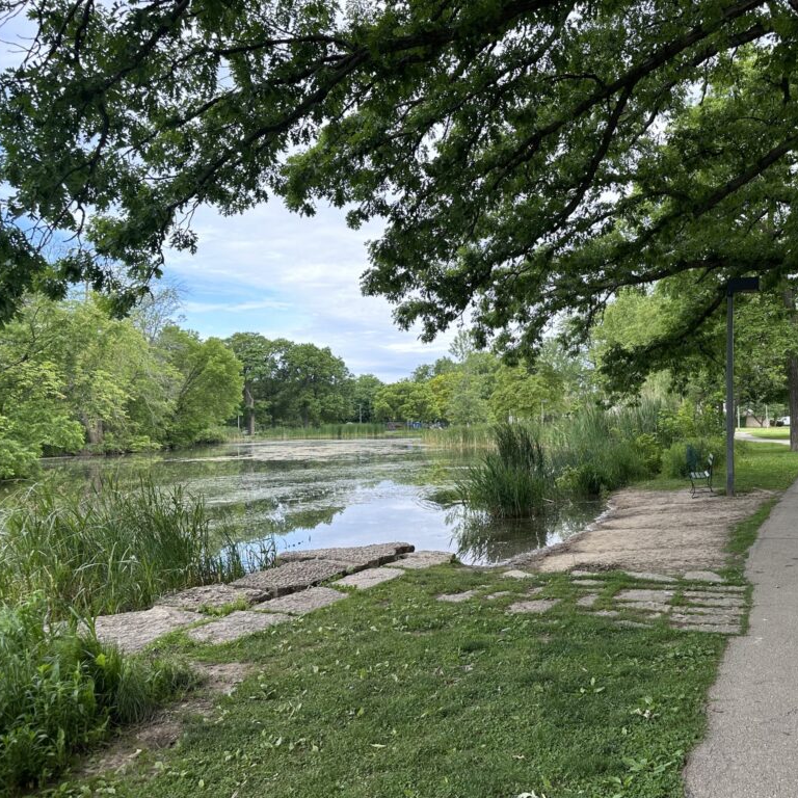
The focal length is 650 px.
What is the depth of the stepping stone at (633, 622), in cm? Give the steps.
Edges: (613, 621), (656, 625)
Actual span: about 28.6 cm
Span in the image = sqrt((656 - 613)^2 + (625 - 621)^2) = 43 px
Distance = focal length * actual span / span in the image = 650 * 28.6 / 43 = 432.3 cm
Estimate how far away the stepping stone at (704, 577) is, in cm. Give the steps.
Edges: (683, 575), (723, 578)
Actual span: about 35.3 cm
Span in the image = sqrt((723 - 683)^2 + (578 - 575)^2) = 40 px
Distance = focal length * actual span / span in the image = 650 * 35.3 / 40 = 573.6 cm
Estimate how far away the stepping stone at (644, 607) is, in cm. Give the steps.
Edges: (619, 604), (667, 611)
Actual span: about 36.0 cm
Span in the image = sqrt((667 - 619)^2 + (611 - 604)^2) = 49 px
Distance = focal length * actual span / span in the image = 650 * 36.0 / 49 = 477.6 cm
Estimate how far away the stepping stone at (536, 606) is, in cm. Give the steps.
Edges: (509, 606), (557, 603)
Actual span: about 36.9 cm
Span in the image = sqrt((557 - 509)^2 + (606 - 603)^2) = 48 px
Distance = focal length * actual span / span in the image = 650 * 36.9 / 48 = 499.7 cm
